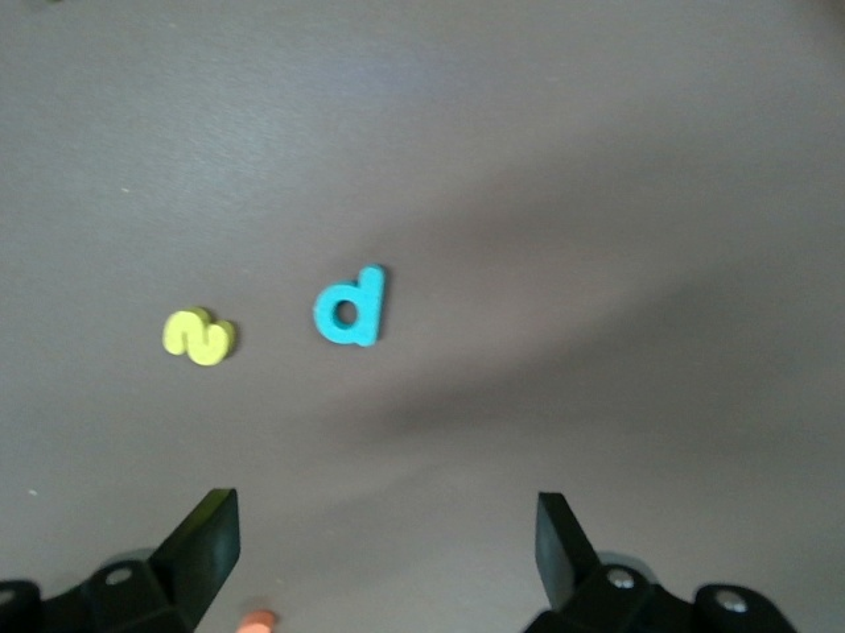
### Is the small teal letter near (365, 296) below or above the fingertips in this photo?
Above

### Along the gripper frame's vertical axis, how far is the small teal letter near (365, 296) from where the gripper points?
6.4 centimetres up

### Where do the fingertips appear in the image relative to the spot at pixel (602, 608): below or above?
Above

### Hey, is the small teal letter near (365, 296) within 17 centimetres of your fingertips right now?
Yes

